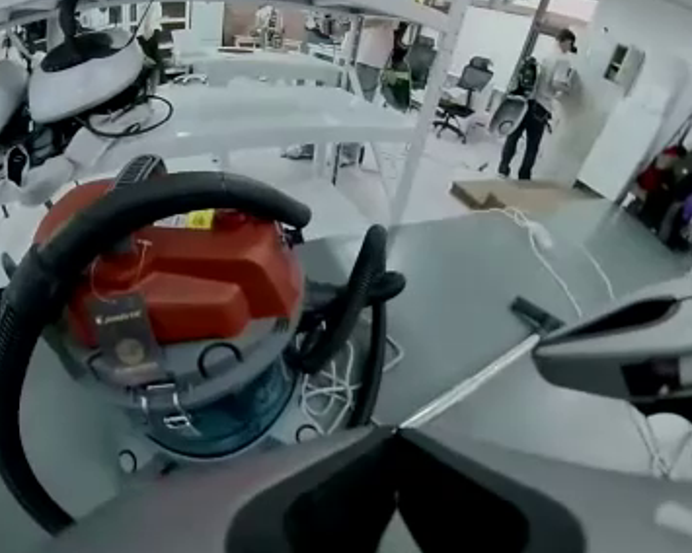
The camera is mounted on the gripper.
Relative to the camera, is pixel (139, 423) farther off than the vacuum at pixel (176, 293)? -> Yes.
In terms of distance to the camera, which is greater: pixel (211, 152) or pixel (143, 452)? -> pixel (211, 152)
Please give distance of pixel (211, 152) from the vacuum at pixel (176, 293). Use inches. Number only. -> 22.0
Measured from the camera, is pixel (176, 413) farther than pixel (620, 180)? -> No.
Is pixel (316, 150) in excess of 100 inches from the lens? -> No.
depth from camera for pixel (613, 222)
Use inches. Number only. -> 68.4
